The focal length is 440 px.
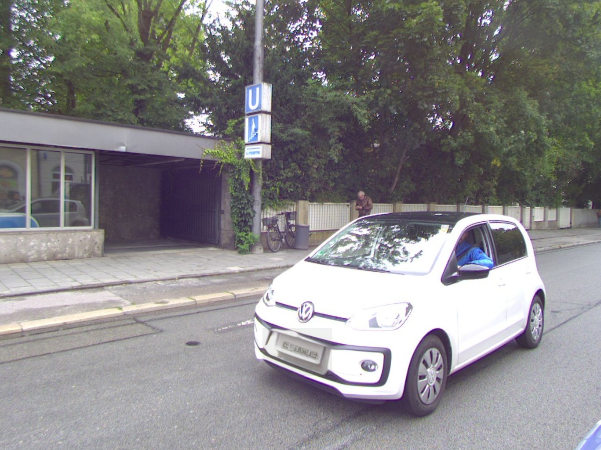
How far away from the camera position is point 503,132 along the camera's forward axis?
14974mm

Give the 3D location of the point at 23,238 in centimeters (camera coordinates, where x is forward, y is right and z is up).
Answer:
(867, -579, -28)

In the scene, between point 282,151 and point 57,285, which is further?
point 282,151

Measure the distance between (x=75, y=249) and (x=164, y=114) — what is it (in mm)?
7109

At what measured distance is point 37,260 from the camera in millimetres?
8887

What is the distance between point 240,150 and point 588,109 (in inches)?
617

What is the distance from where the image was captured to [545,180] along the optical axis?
30.7m

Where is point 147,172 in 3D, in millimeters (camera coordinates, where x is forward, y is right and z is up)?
(14696, -5334, 1750)

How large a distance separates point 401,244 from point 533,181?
2518cm

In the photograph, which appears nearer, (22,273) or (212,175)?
(22,273)

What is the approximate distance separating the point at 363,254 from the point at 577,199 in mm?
45781

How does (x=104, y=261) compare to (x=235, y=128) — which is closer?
(x=104, y=261)

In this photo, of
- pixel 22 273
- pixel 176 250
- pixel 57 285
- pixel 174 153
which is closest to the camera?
pixel 57 285

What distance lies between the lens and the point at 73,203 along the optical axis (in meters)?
13.0

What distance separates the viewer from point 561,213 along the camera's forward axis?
1294 inches

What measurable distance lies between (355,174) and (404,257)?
10.6 metres

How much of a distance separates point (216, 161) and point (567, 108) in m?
14.4

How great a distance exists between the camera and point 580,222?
118 ft

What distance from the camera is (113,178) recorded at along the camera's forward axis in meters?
13.8

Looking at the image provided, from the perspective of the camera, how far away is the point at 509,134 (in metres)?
15.1

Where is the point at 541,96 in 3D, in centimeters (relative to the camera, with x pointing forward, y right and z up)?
(1778, 935, 486)

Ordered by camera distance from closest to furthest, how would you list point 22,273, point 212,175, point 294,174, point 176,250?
point 22,273 → point 176,250 → point 212,175 → point 294,174

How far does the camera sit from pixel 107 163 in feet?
44.9
